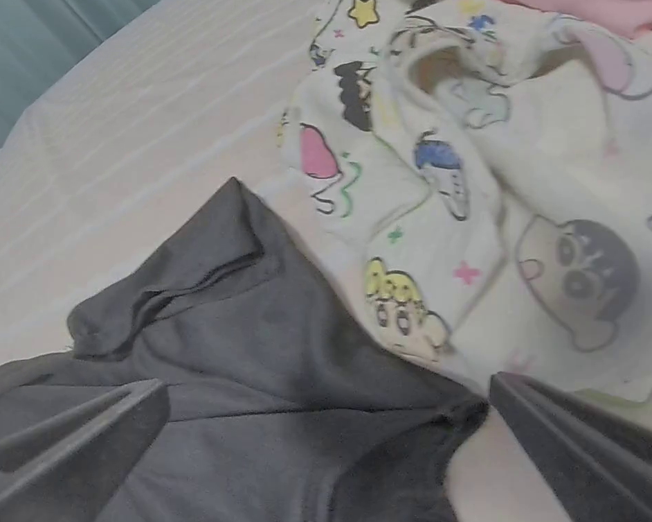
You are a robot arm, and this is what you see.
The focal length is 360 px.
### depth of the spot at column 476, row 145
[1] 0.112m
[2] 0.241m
[1] 0.112m

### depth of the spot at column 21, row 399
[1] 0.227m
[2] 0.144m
[1] 0.227m

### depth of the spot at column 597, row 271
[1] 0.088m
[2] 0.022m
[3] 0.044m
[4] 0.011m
[1] 0.088m

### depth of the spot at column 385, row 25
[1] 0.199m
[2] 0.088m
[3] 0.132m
[1] 0.199m

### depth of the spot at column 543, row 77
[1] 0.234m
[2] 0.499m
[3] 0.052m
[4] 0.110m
[4] 0.110m

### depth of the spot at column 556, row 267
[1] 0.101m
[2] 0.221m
[1] 0.101m

